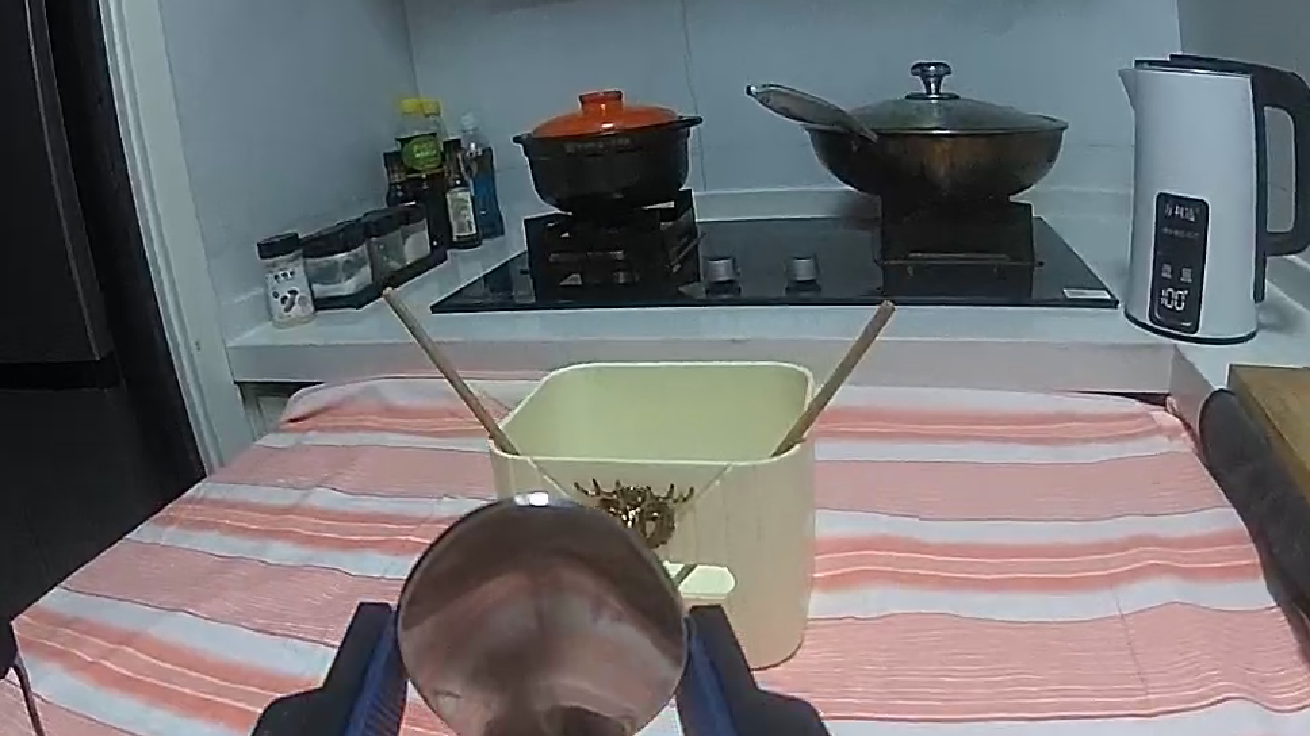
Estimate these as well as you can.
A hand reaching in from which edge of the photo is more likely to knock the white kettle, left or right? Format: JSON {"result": "right"}
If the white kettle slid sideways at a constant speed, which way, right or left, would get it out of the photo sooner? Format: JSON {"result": "right"}
